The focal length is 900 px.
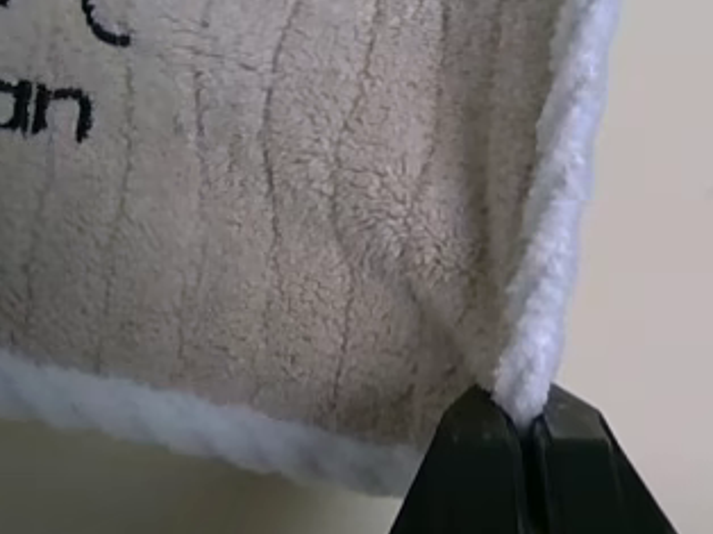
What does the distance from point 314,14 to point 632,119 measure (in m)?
0.074

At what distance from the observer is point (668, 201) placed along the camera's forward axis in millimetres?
178

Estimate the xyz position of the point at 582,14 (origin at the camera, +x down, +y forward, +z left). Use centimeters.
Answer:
(-3.7, 13.1, -3.4)

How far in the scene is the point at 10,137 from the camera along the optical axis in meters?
0.135

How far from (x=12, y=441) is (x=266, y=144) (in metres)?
0.072

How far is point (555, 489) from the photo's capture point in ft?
0.290

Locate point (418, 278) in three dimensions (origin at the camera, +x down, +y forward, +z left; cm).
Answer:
(0.2, 13.2, -1.0)

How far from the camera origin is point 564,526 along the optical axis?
0.272 ft

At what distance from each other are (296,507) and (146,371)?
0.148 feet

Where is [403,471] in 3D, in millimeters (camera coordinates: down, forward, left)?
(32, 137, -8)

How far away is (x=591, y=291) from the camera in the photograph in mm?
176

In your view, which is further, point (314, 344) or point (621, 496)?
point (314, 344)

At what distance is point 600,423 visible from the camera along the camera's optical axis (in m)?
0.100

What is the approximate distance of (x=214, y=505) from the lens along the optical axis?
0.164 metres

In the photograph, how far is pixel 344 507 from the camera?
16.7 cm

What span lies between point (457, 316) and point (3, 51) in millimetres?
77

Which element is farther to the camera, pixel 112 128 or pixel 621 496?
pixel 112 128

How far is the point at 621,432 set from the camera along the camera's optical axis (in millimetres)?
177

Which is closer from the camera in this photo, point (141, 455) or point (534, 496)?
point (534, 496)

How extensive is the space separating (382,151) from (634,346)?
0.076m

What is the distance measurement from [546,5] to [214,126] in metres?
0.053
